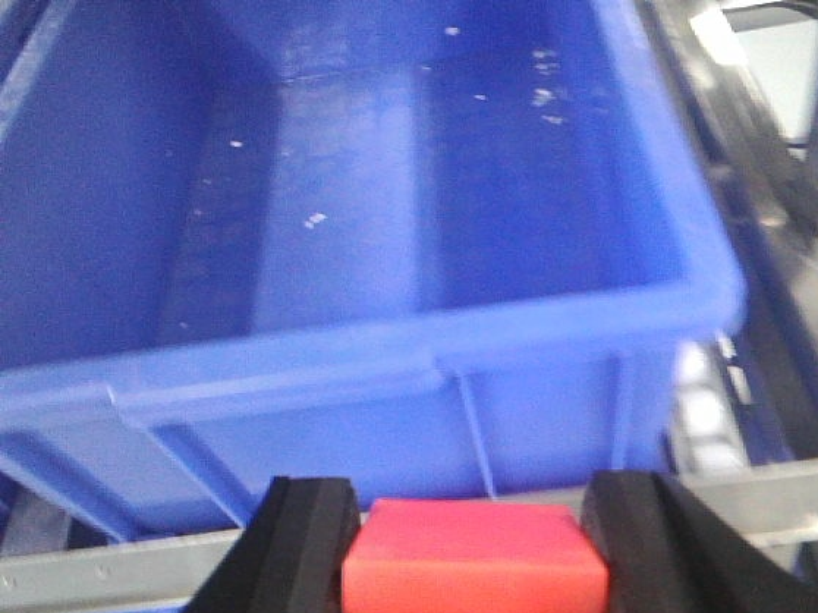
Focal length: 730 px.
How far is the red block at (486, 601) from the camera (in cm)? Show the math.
True size ≈ 3.1 cm
Endpoints: (342, 601), (607, 601)
Size in pixels = 607 - 342 = 265 px
Distance from the camera = focal length × true size / size in pixels = 730 × 3.1 / 265 = 8.5 cm
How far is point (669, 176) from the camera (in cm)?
30.5
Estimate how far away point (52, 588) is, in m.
0.43
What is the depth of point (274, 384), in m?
0.28
